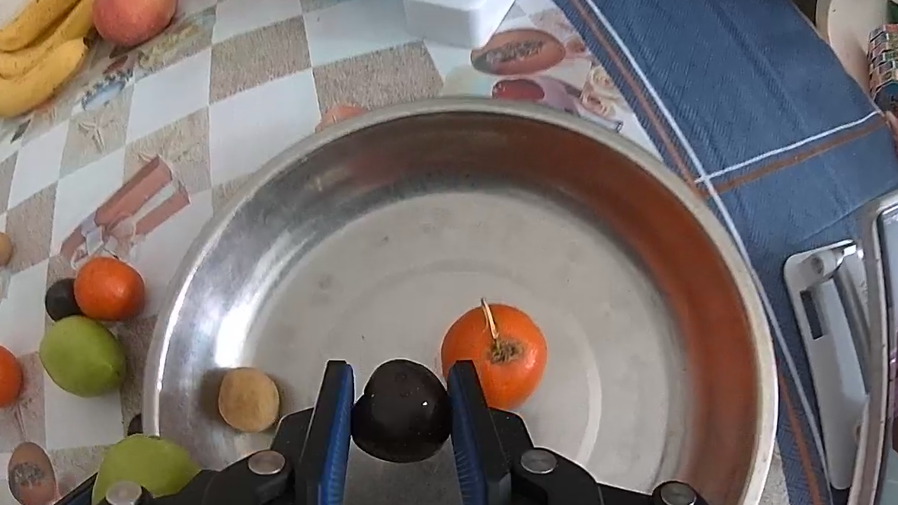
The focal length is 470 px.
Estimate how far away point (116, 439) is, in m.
0.189
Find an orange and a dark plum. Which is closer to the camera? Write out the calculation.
Orange: at (493, 355), depth ≈ 14.4 cm
Dark plum: at (401, 410), depth ≈ 11.1 cm
Comparison: 11.1 < 14.4
Closer to the camera: dark plum
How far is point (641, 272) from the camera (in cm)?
17.0
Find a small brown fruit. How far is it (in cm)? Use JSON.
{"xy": [248, 400], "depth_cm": 16.7}
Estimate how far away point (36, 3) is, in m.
0.288
